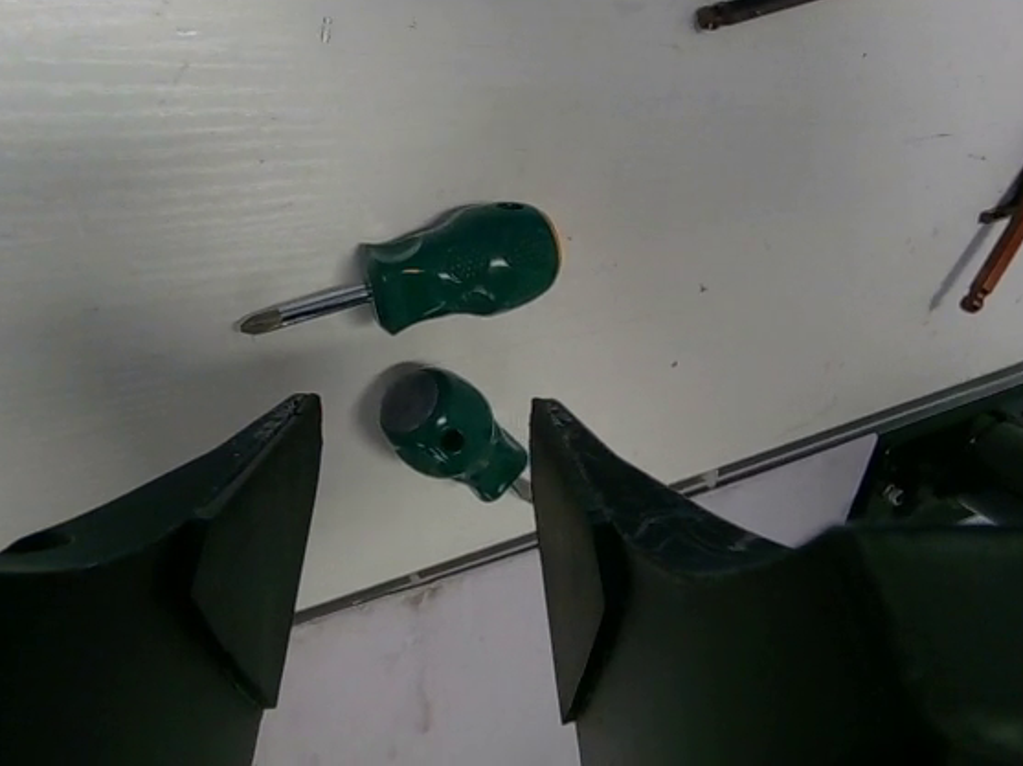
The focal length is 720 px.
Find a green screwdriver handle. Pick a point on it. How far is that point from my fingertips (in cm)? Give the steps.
Where the fingertips would meet: at (423, 413), depth ≈ 14.9 cm
Green screwdriver handle: at (489, 259), depth ≈ 21.3 cm
Forward = object depth - fingertip depth = 21.3 - 14.9 = 6.4 cm
Right of the fingertips ≈ 1.7 cm
Down from the fingertips ≈ -3.8 cm
Straight-line distance = √(forward² + right² + down²) = √(6.4² + 1.7² + (-3.8)²) = 7.6 cm
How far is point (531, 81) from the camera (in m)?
0.228
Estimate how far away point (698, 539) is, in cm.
7.5
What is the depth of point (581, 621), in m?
0.087
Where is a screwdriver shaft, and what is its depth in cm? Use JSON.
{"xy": [329, 302], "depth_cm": 22.3}
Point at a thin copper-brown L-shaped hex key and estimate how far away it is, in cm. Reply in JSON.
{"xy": [722, 13], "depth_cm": 24.6}
